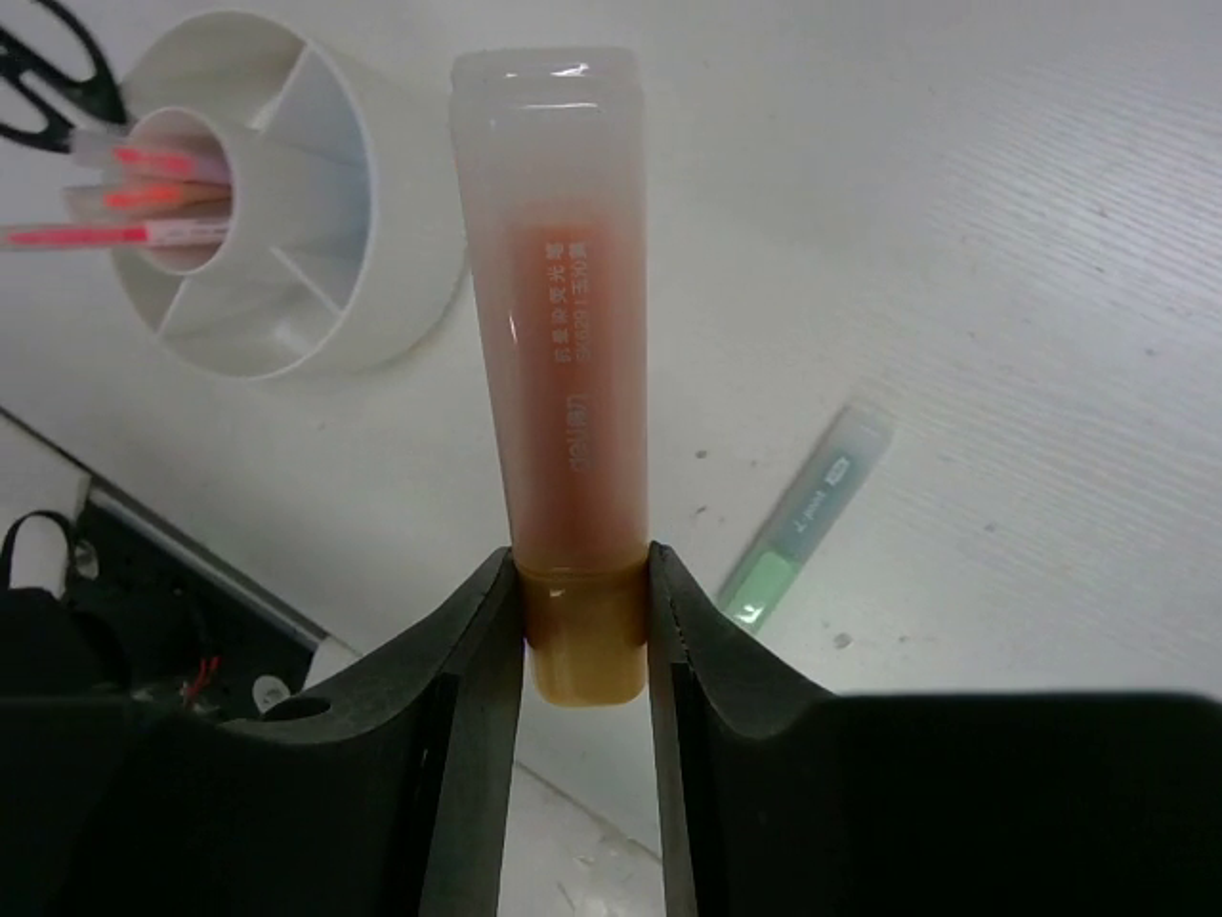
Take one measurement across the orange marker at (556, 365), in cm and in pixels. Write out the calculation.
Physical size ~ 10.6 cm
Endpoints: (544, 51), (570, 705)
Size in the image = sqrt((570 - 544)**2 + (705 - 51)**2) = 655 px
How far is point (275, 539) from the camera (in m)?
0.453
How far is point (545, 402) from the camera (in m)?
0.112
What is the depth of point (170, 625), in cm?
45.5
